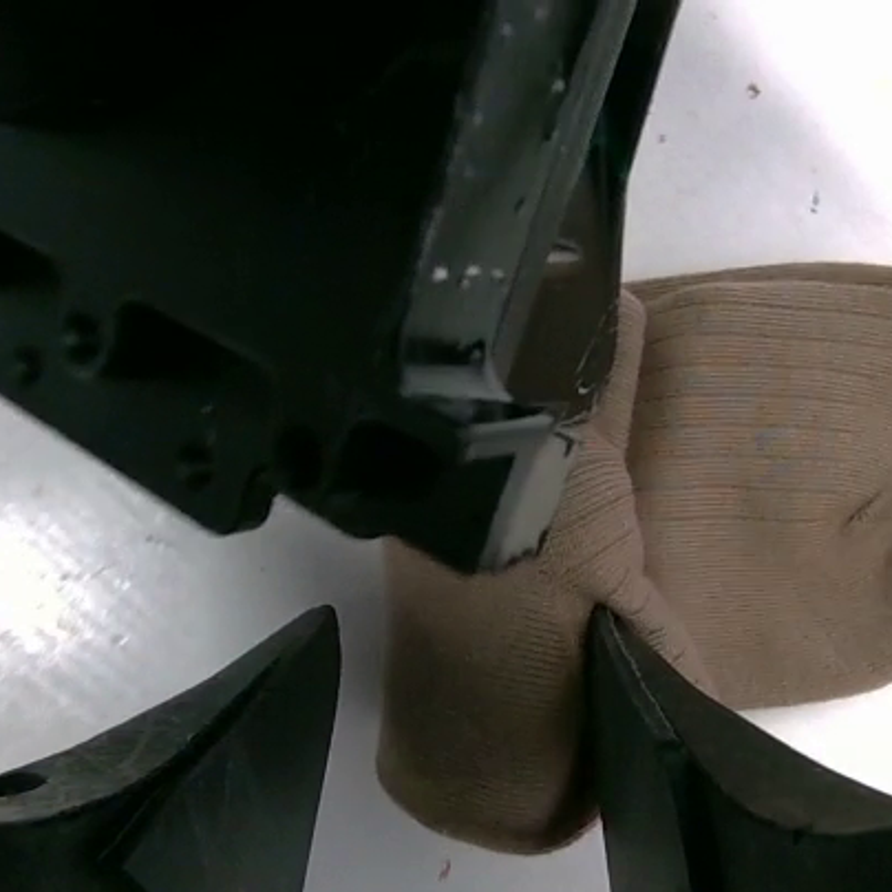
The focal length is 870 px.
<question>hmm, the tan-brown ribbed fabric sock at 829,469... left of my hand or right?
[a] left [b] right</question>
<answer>b</answer>
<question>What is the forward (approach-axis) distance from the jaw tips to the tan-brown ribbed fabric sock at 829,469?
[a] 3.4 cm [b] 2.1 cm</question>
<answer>a</answer>
